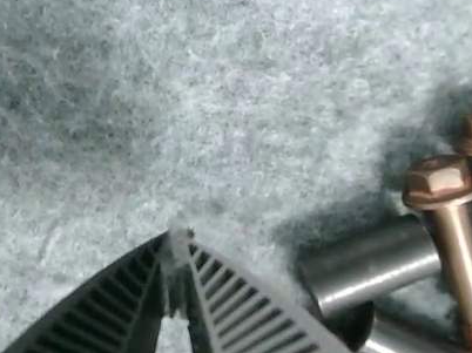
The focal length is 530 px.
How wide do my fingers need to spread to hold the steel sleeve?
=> 0.017 m
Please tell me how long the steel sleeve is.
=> 0.035 m end to end.
